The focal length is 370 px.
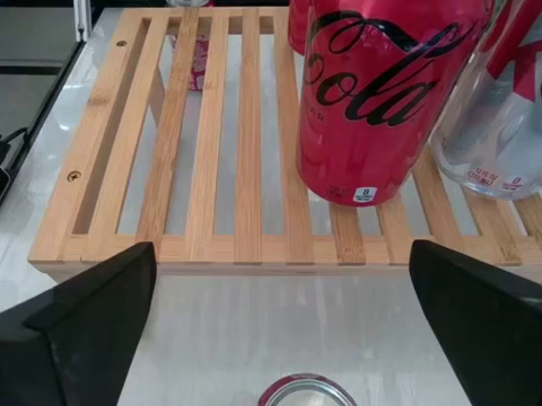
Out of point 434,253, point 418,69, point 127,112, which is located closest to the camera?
point 434,253

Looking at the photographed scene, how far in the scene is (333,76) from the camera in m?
0.144

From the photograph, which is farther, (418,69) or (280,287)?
(280,287)

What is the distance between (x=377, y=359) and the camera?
1.062ft

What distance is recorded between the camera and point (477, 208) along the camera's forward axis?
0.702 feet

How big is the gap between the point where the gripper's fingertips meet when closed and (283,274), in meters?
0.096

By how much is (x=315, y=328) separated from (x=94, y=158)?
237 millimetres

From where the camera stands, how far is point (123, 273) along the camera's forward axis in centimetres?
8.1

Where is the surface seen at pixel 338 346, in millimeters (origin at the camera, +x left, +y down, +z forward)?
(-59, 128, 329)

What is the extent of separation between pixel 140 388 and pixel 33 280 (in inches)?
6.13

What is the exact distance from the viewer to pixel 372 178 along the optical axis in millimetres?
183

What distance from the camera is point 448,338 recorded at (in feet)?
0.308

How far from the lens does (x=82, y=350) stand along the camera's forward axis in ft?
0.215

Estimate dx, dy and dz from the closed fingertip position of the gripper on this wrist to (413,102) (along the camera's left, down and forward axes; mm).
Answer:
(-51, -57, 34)

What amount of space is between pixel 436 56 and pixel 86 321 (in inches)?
5.18

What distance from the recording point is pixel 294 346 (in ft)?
1.073

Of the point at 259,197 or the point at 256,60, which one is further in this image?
the point at 256,60

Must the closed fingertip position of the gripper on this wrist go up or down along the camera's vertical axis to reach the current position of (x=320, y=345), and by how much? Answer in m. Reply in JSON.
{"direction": "down", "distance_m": 0.109}

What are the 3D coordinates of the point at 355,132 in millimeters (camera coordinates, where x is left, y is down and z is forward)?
(-36, -30, 159)

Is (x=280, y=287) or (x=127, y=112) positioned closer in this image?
(x=127, y=112)

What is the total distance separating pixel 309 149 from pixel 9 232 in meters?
0.358

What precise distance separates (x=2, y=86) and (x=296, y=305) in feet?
6.129

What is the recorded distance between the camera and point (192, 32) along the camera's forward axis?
302 mm

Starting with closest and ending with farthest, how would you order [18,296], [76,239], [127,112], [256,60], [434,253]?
[434,253] < [76,239] < [127,112] < [256,60] < [18,296]

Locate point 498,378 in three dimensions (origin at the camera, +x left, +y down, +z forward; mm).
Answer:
(-48, 37, 79)

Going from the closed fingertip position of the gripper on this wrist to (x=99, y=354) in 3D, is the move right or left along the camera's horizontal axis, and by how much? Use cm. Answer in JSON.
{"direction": "left", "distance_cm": 3.9}

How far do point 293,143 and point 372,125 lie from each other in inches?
3.47
